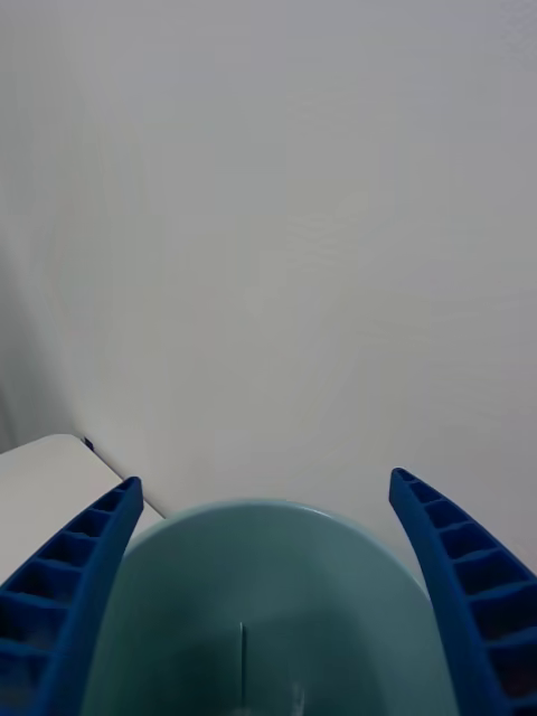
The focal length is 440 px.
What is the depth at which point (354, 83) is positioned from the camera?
0.722 feet

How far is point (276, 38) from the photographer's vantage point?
242 mm

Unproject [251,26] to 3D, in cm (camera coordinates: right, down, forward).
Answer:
(-0.7, -19.4, 25.1)

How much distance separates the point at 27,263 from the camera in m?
0.597

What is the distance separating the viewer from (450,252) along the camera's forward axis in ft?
0.698

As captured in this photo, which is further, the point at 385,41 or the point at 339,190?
the point at 339,190

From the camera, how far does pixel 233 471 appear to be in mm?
401

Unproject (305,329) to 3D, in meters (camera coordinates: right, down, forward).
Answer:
(0.028, -0.021, 0.291)

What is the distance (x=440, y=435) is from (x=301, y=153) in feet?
0.590

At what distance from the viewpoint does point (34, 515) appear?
523 millimetres

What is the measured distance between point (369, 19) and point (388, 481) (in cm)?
25.2

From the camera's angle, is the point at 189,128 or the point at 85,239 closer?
the point at 189,128

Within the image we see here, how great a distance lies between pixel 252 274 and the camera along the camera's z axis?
0.311m

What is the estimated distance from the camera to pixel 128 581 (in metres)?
0.216

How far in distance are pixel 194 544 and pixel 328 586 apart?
78mm

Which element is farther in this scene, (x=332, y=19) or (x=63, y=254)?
(x=63, y=254)

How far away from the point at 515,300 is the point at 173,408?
325mm
